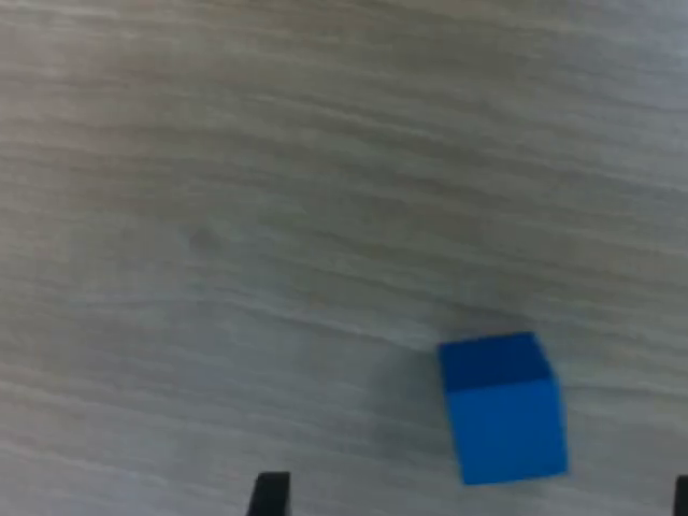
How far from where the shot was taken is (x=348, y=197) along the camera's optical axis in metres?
0.16

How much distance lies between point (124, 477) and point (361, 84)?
13.2 centimetres

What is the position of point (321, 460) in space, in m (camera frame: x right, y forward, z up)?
(-0.006, 0.189, -0.058)

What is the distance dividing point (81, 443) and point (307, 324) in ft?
0.25

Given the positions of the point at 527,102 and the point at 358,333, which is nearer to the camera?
the point at 527,102

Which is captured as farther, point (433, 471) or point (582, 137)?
point (433, 471)

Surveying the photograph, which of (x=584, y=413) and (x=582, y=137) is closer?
(x=582, y=137)

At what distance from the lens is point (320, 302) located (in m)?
0.17

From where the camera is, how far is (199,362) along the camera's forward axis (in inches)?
7.15

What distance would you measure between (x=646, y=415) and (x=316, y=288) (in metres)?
0.10

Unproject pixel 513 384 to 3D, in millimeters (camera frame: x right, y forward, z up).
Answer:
(39, 151, -28)

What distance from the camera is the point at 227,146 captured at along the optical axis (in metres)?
0.16

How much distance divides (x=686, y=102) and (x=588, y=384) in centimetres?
7.5

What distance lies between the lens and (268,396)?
184 mm

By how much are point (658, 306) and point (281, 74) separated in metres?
0.11

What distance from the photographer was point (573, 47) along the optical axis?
5.94 inches

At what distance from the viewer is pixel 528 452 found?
15.3cm

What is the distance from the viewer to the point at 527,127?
0.514 ft

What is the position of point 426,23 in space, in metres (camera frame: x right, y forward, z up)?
(0.019, 0.151, 0.054)

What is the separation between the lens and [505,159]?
159mm

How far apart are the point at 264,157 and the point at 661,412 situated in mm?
125
